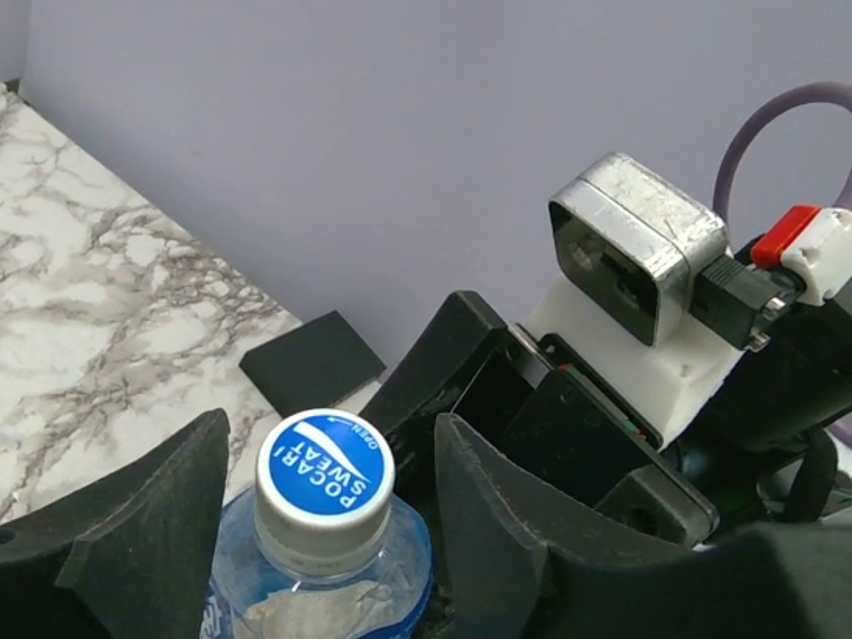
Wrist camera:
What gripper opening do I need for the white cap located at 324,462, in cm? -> Roughly 2.8 cm.
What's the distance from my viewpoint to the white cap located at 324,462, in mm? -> Roughly 130 mm.
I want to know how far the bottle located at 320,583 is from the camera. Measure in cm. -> Roughly 13.8 cm.
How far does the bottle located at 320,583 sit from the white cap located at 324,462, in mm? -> Roughly 31 mm.
